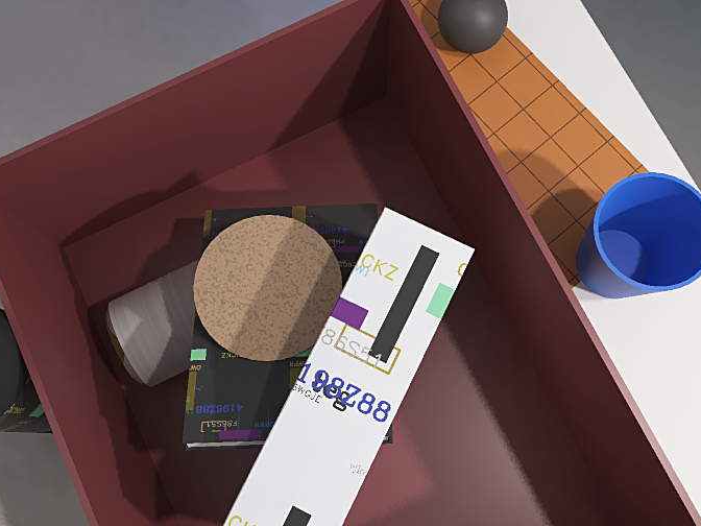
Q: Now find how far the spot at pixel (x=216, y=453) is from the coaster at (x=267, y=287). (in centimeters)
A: ~16.7 centimetres.
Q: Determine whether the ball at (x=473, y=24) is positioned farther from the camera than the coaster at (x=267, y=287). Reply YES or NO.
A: YES.
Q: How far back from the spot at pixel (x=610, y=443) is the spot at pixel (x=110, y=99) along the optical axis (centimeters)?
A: ~88.6 centimetres.
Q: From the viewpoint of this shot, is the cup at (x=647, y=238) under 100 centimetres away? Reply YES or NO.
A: YES.
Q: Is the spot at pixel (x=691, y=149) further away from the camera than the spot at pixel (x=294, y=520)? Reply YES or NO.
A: YES.
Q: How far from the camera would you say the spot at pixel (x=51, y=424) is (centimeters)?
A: ~45.4 centimetres.
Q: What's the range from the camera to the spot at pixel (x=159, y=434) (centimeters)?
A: ~61.5 centimetres.
